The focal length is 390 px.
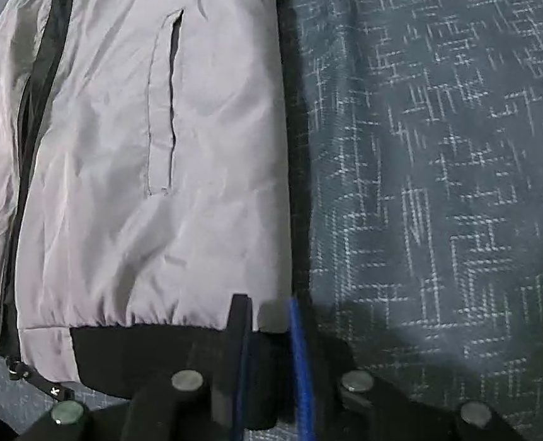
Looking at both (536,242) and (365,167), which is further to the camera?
(365,167)

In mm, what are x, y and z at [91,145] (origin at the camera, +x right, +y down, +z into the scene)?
(-113, -47, 222)

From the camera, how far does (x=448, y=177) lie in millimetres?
134

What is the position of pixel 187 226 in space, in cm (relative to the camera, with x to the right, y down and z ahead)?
(-3.8, 0.3, 17.3)

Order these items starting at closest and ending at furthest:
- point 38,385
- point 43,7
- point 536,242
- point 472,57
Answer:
point 536,242 → point 472,57 → point 38,385 → point 43,7

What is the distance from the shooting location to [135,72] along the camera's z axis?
23.0 centimetres

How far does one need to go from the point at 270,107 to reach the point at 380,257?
8.2 cm

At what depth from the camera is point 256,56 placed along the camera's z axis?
0.586 feet

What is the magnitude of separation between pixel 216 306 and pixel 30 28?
0.462m

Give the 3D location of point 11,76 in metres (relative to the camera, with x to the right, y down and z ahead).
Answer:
(-0.293, -0.159, 0.340)

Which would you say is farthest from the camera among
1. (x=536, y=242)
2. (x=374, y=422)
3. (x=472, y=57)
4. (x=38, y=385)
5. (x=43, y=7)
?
(x=43, y=7)

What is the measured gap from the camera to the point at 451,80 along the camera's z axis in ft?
0.469

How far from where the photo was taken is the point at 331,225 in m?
0.152

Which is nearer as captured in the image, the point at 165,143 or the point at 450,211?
the point at 450,211

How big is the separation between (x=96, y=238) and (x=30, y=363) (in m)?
0.133

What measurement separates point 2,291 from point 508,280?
0.357m

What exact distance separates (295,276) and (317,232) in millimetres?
20

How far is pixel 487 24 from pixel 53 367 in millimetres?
319

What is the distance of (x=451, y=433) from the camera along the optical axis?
0.210ft

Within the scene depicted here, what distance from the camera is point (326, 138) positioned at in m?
0.164

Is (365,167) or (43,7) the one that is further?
(43,7)

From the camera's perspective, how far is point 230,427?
0.070 m

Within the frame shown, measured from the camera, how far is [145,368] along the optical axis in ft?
0.552
